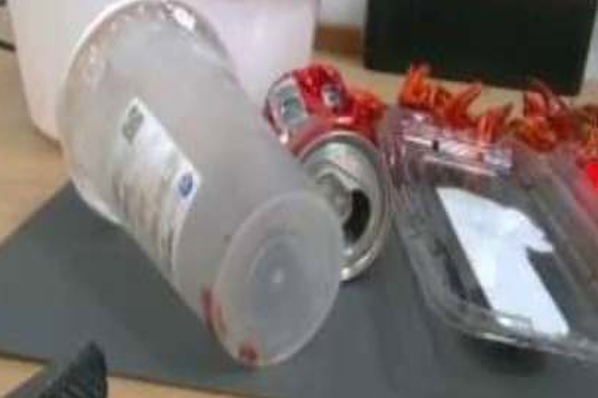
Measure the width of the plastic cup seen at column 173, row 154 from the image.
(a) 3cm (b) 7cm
(b)
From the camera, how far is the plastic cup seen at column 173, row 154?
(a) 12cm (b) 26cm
(b)
